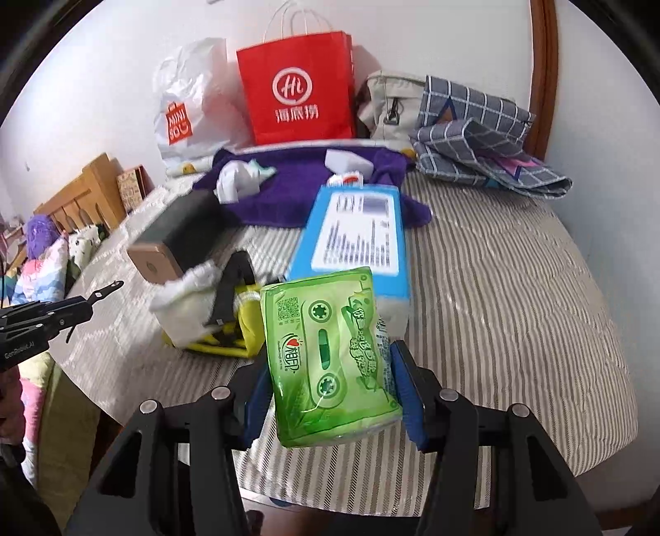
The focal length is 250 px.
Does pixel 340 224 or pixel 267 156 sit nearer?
pixel 340 224

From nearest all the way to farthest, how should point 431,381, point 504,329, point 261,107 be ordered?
1. point 431,381
2. point 504,329
3. point 261,107

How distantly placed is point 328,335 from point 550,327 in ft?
0.81

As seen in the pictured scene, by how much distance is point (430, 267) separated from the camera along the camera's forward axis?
25.9 centimetres

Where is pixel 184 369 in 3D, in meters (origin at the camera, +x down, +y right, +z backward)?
(0.083, -0.141, -0.198)

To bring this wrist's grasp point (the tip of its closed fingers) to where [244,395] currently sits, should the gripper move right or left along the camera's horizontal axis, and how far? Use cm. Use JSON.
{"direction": "left", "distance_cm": 3.2}

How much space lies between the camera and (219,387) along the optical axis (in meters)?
0.08

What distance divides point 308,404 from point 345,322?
0.04 m

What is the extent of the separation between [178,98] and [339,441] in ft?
2.17

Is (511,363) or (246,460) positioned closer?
(246,460)

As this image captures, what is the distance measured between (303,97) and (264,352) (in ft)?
1.70

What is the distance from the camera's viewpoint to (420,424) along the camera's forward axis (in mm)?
68

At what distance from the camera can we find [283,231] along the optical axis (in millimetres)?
319

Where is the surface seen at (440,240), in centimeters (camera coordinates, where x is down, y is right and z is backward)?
(-4.8, 12.6, -28.5)

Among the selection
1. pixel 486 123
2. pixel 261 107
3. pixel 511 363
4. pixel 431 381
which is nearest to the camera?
pixel 431 381

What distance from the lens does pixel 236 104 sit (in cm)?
47.8

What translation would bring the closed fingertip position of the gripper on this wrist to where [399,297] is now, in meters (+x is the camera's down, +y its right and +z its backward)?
(-0.025, 0.041, -0.036)

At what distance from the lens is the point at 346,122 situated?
45.9 centimetres

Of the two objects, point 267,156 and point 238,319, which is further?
point 267,156

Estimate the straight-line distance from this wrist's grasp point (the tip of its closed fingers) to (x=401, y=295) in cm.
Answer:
6.2

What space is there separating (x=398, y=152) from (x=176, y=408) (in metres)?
0.45

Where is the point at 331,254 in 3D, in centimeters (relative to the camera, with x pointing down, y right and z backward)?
(-2.0, -0.3, -19.2)

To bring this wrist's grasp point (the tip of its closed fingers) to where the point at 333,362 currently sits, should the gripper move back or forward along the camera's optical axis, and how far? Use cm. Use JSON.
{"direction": "back", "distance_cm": 3.3}

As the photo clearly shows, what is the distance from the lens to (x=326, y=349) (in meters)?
0.10

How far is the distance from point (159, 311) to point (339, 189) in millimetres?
226

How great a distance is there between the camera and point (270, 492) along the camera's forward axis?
0.13 metres

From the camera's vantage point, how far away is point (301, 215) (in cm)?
30.5
